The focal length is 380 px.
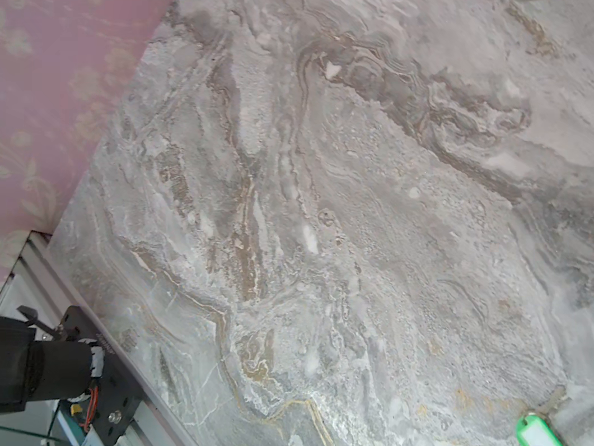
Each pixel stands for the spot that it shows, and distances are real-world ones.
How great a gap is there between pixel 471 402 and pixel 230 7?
559 mm

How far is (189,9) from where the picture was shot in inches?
25.39

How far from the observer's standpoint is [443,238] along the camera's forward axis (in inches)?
11.74

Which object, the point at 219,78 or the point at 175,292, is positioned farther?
the point at 219,78

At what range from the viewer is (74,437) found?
1.727 ft

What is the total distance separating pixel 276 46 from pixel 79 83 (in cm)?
38.3

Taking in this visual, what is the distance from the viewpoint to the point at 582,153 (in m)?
0.247

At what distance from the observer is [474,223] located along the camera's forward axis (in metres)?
0.285

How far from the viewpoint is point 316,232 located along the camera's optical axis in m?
0.382

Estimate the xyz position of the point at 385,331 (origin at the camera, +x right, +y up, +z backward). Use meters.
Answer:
(0.077, -0.087, -0.308)

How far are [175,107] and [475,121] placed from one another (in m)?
0.430

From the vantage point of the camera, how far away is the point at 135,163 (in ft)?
2.016

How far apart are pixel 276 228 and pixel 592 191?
11.62 inches

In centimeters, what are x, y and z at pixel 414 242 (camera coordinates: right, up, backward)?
(10.3, -1.6, -31.3)

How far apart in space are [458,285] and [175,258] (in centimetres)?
34.9

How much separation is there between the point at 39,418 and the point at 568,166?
2.278ft

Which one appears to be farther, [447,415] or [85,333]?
[85,333]

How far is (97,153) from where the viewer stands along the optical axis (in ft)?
2.258

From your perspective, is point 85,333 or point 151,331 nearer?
point 151,331

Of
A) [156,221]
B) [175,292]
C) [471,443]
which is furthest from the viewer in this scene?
[156,221]

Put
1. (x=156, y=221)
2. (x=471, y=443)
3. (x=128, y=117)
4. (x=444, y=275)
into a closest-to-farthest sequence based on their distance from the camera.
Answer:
1. (x=471, y=443)
2. (x=444, y=275)
3. (x=156, y=221)
4. (x=128, y=117)

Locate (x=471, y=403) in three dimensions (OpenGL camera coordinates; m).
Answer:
(0.129, -0.125, -0.249)

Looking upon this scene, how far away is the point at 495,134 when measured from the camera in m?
0.294
